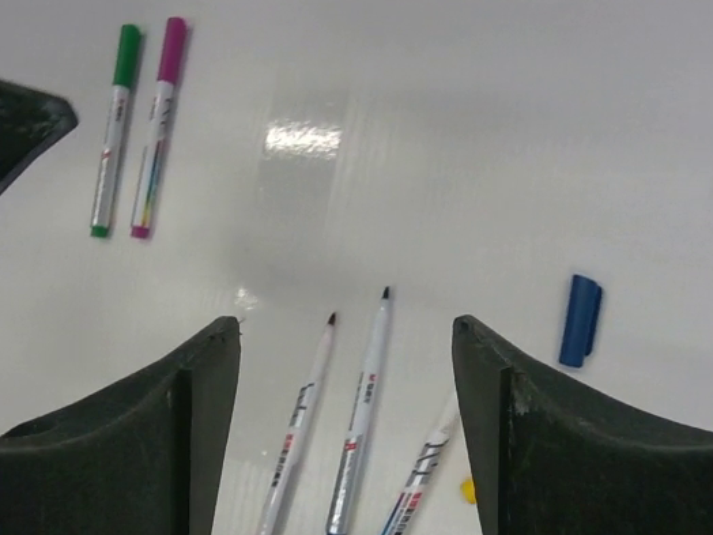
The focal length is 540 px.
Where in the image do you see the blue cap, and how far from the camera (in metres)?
[581, 320], 0.242 metres

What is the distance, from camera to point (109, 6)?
1.200 feet

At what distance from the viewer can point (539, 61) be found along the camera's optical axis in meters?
0.268

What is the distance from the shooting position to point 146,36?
1.155 feet

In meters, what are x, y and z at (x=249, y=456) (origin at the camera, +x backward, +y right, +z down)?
(-0.296, -0.060, 0.105)

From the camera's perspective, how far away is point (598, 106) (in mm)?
257

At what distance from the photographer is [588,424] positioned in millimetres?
75

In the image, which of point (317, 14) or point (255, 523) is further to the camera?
point (317, 14)

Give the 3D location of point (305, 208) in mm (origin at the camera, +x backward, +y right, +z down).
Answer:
(-301, -29, -33)

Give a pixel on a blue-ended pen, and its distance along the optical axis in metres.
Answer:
[361, 414], 0.271 metres

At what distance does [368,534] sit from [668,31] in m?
0.284

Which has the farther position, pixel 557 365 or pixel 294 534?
pixel 294 534

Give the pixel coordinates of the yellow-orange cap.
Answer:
[466,489]

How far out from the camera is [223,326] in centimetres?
13.6

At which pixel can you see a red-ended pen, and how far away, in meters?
(295, 434), 0.284 meters

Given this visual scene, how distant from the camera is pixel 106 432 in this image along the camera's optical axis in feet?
0.235

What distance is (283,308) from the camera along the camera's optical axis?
299 millimetres

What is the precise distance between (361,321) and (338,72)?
0.141 m

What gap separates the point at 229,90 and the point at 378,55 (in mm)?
95

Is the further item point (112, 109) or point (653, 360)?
point (112, 109)

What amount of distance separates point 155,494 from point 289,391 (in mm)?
211

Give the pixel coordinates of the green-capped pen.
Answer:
[113,128]
